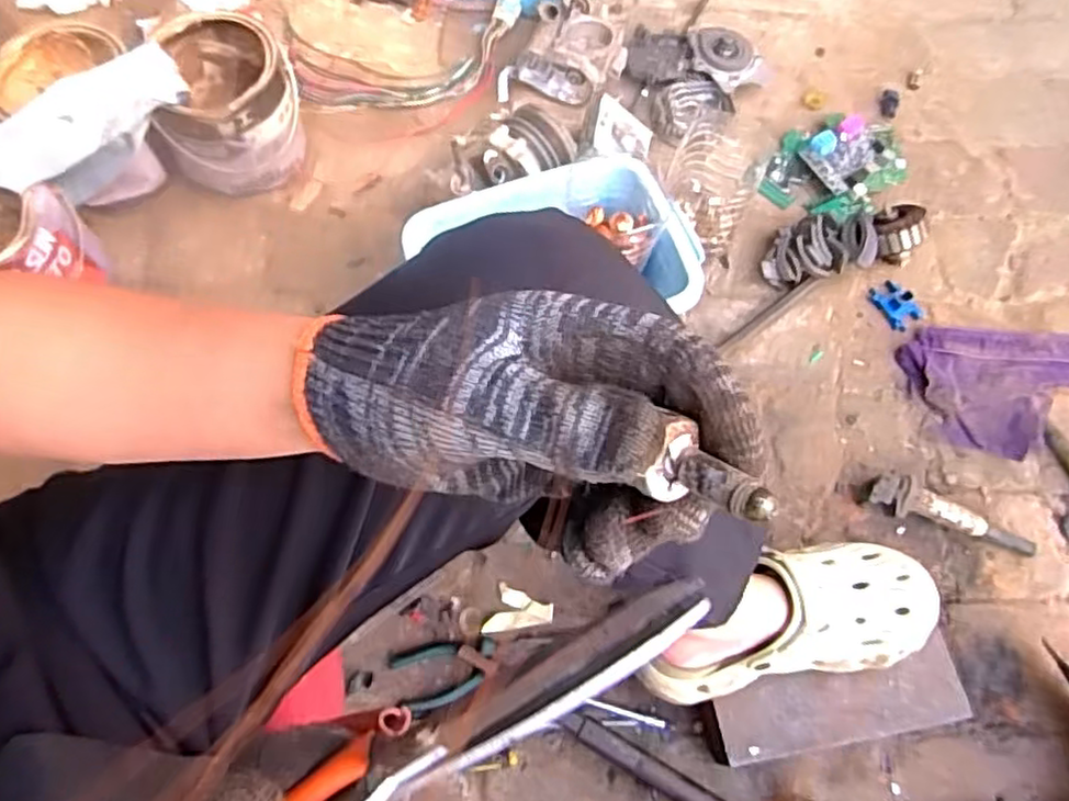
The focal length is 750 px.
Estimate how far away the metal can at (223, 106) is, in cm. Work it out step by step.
Endpoints: (229, 11), (230, 196)
Actual size ≈ 22.2 cm
Size in pixels = √((230 − 229)² + (196 − 11)²) = 185 px
Distance = focal length × actual size ÷ size in pixels = 750 × 22.2 ÷ 185 = 90.0 cm
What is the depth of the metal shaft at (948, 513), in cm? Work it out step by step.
Endpoints: (865, 493), (1035, 545)
Actual size ≈ 18.1 cm
Size in pixels = √((1035 − 865)² + (545 − 493)²) = 178 px
Distance = focal length × actual size ÷ size in pixels = 750 × 18.1 ÷ 178 = 76.3 cm
